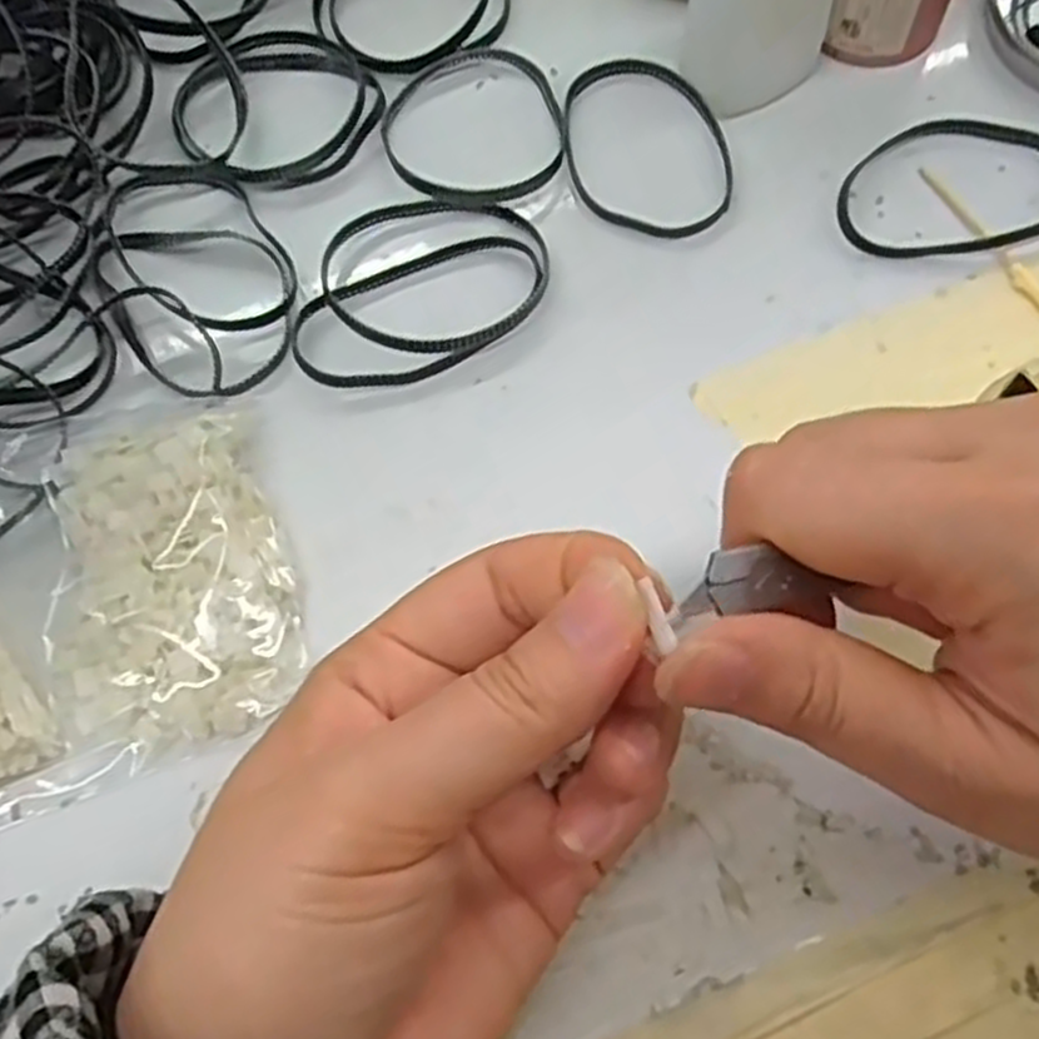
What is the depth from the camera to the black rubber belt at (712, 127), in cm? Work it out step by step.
Edges: (649, 60), (649, 235)
Physical span across the view ≈ 5.3 cm
Apparent span = 235 − 60 = 175 px
Focal length ≈ 990 px
Distance from the camera = focal length × physical span ÷ apparent span = 990 × 5.3 ÷ 175 = 30.0 cm
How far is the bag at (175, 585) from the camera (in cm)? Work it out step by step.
Edges: (161, 421), (161, 753)
Physical span across the view ≈ 8.3 cm
Apparent span = 753 − 421 = 332 px
Distance from the camera = focal length × physical span ÷ apparent span = 990 × 8.3 ÷ 332 = 24.8 cm
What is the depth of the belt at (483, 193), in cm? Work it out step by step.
Edges: (380, 125), (562, 125)
Physical span across the view ≈ 5.6 cm
Apparent span = 562 − 380 = 182 px
Distance from the camera = focal length × physical span ÷ apparent span = 990 × 5.6 ÷ 182 = 30.5 cm
